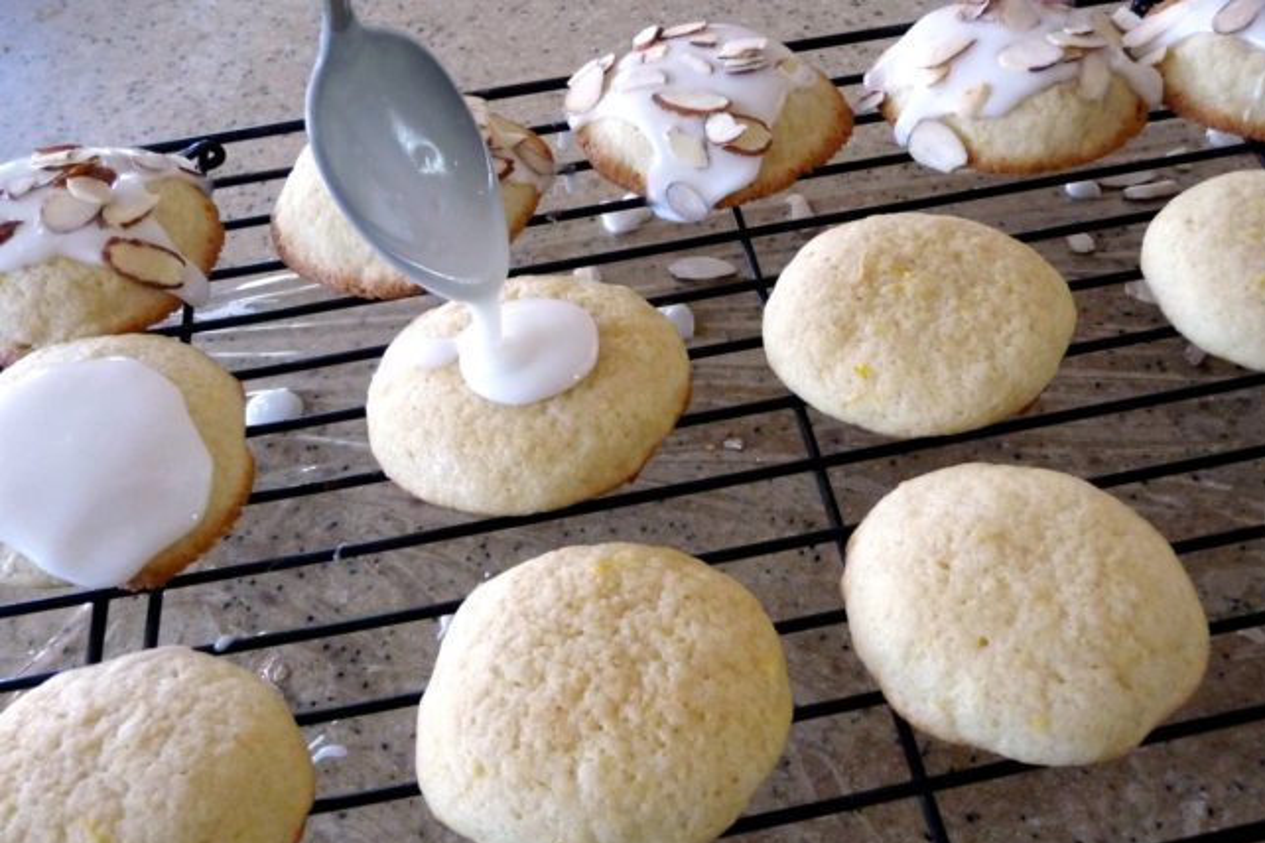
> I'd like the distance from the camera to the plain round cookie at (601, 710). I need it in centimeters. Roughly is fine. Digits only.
28
